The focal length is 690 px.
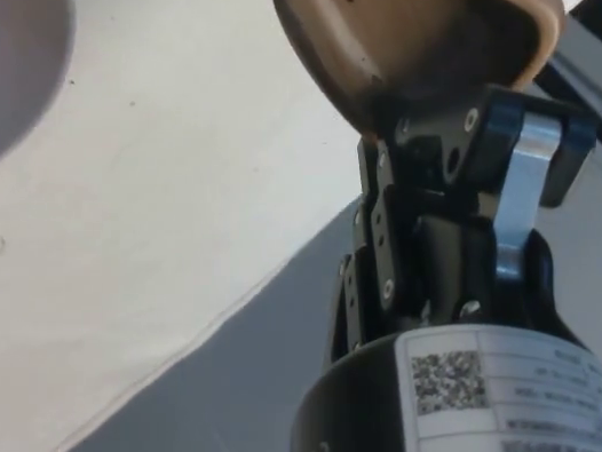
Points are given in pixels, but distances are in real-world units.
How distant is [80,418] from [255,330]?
0.65 metres

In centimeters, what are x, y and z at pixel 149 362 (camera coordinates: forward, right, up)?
(58.1, -12.6, -11.4)

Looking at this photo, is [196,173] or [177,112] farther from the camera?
[196,173]

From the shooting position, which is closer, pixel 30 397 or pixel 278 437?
pixel 30 397

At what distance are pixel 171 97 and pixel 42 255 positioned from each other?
0.381ft

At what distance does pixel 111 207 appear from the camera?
1.265 ft

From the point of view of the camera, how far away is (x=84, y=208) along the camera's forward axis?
372mm

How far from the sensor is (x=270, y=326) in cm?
121.8

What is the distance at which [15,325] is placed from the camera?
418 millimetres

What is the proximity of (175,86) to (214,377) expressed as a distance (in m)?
0.96

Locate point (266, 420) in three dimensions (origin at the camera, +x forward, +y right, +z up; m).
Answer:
(1.194, -0.060, -0.334)

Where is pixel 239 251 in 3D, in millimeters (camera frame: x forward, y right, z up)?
(526, -46, -19)

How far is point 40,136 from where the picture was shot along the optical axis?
31.3 centimetres

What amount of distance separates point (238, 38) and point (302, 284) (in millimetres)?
891

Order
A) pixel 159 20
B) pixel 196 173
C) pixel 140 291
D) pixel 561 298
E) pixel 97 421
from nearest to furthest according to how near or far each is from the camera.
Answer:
pixel 159 20
pixel 196 173
pixel 140 291
pixel 97 421
pixel 561 298

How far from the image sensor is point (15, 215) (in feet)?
1.13

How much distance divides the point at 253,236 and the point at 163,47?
0.22m

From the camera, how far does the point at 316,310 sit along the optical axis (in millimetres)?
1196

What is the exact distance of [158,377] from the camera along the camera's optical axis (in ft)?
2.03

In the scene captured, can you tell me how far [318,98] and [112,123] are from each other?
0.466ft

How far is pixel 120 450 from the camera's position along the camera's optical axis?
1.25 m

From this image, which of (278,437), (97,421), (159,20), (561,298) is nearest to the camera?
(159,20)

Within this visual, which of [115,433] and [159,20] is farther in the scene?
[115,433]
